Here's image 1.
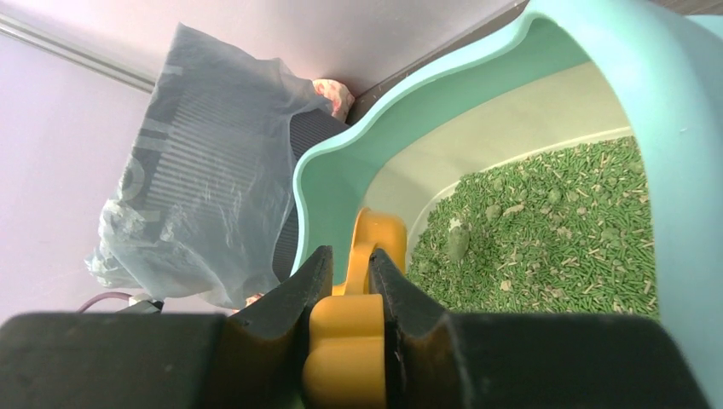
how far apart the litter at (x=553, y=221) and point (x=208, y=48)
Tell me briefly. Looks like 358 millimeters.
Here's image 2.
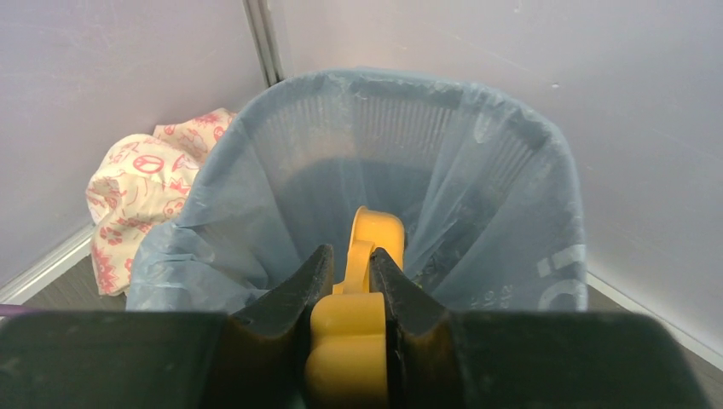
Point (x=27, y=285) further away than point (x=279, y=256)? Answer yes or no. Yes
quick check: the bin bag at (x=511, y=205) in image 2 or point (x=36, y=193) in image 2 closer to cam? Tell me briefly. the bin bag at (x=511, y=205) in image 2
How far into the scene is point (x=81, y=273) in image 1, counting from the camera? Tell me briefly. 752 millimeters or so.
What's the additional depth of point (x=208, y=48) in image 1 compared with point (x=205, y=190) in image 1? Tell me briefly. Around 48 millimeters deeper.
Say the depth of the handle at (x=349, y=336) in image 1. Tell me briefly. Maybe 85 millimeters.
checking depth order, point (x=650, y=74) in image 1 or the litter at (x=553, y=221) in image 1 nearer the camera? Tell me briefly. point (x=650, y=74) in image 1
